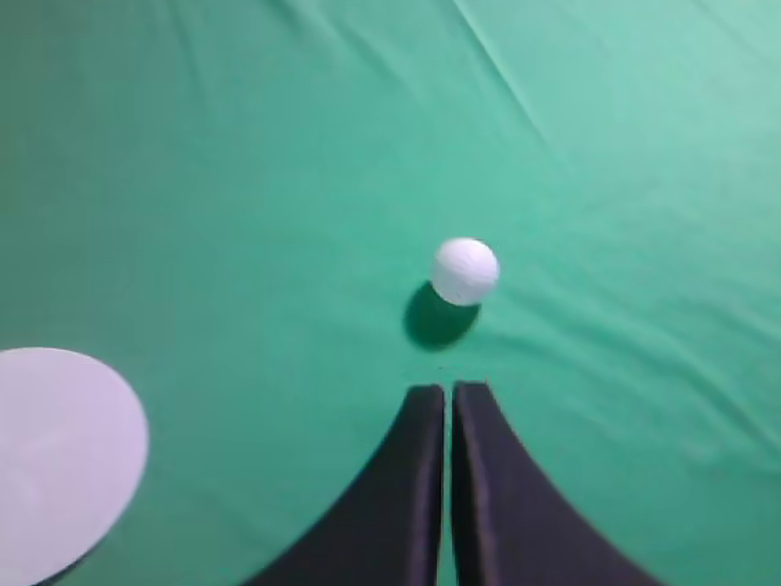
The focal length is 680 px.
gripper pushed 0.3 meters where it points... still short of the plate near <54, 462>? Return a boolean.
False

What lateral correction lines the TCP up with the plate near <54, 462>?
0.192 meters left

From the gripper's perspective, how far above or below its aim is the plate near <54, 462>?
0.141 meters down

